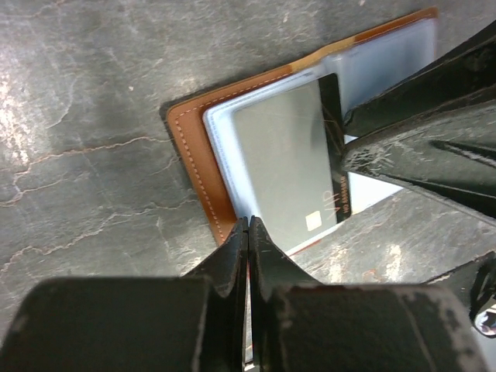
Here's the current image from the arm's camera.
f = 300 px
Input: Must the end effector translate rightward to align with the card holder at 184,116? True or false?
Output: false
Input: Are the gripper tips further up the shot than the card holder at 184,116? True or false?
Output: false
